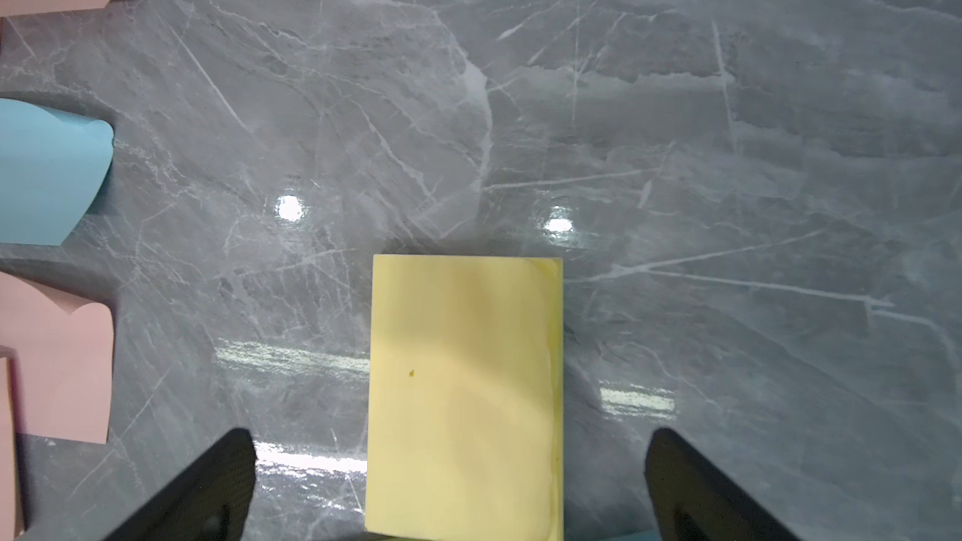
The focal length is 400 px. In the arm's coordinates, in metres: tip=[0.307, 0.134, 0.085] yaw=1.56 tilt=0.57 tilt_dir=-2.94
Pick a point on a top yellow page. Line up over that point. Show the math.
Top yellow page: at (465, 414)
Spot straight below the gripper: (473, 381)
Offset right in the picture: about -0.004 m
Offset up in the picture: about -0.012 m
Picture right, in the arm's axes = (cos(yaw), sin(yaw)) = (cos(1.56), sin(1.56)) = (0.011, 1.000)
Picture up, in the arm's axes = (-sin(yaw), cos(yaw)) = (-1.000, 0.011)
Move = offset right * picture right + offset up * picture up = -0.004 * (0.011, 1.000) + (-0.012) * (-1.000, 0.011) = (0.012, -0.004) m
Target = tip + move = (0.307, 0.134) + (0.012, -0.004) = (0.319, 0.130) m
Length of the move = sqrt(0.012^2 + (-0.004)^2) = 0.013 m
Lined up before the move (within 0.02 m)? 0.013 < 0.02, so yes
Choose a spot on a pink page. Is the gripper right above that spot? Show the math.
Pink page: at (40, 326)
Spot straight below the gripper: (473, 381)
Offset right in the picture: about -0.214 m
Offset up in the picture: about 0.011 m
Picture right, in the arm's axes = (cos(yaw), sin(yaw)) = (cos(1.56), sin(1.56)) = (0.011, 1.000)
Picture up, in the arm's axes = (-sin(yaw), cos(yaw)) = (-1.000, 0.011)
Move = offset right * picture right + offset up * picture up = -0.214 * (0.011, 1.000) + 0.011 * (-1.000, 0.011) = (-0.013, -0.214) m
Target = tip + move = (0.307, 0.134) + (-0.013, -0.214) = (0.294, -0.080) m
Length of the move = sqrt((-0.013)^2 + (-0.214)^2) = 0.214 m
Lined up (within 0.02 m)? 0.214 >= 0.02, so no
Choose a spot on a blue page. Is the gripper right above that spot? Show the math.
Blue page: at (24, 194)
Spot straight below the gripper: (473, 381)
Offset right in the picture: about -0.217 m
Offset up in the picture: about 0.070 m
Picture right, in the arm's axes = (cos(yaw), sin(yaw)) = (cos(1.56), sin(1.56)) = (0.011, 1.000)
Picture up, in the arm's axes = (-sin(yaw), cos(yaw)) = (-1.000, 0.011)
Move = offset right * picture right + offset up * picture up = -0.217 * (0.011, 1.000) + 0.070 * (-1.000, 0.011) = (-0.072, -0.216) m
Target = tip + move = (0.307, 0.134) + (-0.072, -0.216) = (0.235, -0.082) m
Length of the move = sqrt((-0.072)^2 + (-0.216)^2) = 0.228 m
Lined up (within 0.02 m)? 0.228 >= 0.02, so no
